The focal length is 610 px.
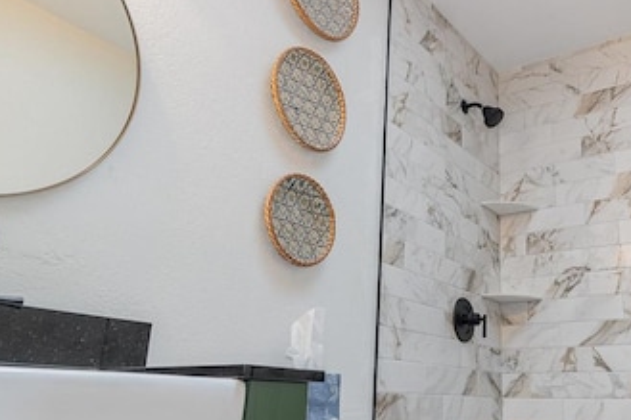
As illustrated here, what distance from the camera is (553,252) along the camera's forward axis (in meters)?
2.42

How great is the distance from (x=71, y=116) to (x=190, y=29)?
39cm

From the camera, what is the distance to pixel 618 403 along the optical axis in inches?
81.9

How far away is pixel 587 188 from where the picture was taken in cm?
239

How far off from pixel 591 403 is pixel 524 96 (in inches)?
54.5

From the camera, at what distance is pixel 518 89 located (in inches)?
109

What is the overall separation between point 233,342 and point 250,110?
590mm

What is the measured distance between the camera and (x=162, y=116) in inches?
57.0

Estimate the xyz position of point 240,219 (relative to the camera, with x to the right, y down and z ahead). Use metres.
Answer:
(-0.17, 0.03, 1.56)

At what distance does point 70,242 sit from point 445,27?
1.82m

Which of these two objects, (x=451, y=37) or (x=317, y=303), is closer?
(x=317, y=303)

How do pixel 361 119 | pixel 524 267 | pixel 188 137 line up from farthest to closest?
pixel 524 267
pixel 361 119
pixel 188 137

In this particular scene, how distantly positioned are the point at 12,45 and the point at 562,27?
2074 millimetres

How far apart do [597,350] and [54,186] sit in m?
1.90

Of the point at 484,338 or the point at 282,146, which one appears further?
the point at 484,338

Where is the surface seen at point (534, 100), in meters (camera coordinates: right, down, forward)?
(1.00, -0.50, 2.69)

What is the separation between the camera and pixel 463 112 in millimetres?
2502

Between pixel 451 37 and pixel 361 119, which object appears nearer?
pixel 361 119

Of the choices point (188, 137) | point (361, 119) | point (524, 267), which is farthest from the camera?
point (524, 267)

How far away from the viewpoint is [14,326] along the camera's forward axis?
3.61 ft

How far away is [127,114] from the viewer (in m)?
1.37

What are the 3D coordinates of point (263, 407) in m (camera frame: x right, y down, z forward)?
(-0.07, 0.30, 0.94)

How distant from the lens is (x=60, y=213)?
1242mm
